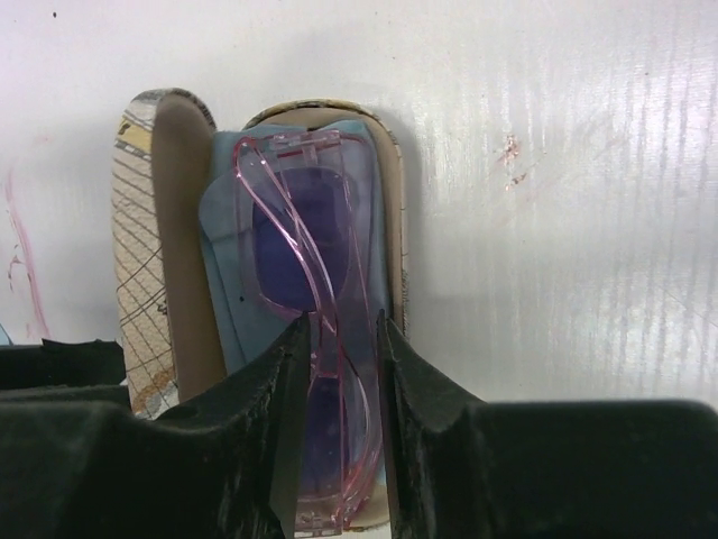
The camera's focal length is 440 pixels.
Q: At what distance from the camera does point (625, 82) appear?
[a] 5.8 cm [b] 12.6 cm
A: b
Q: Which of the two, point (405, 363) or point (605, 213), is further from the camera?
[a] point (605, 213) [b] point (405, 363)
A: a
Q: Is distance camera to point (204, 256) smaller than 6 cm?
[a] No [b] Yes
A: a
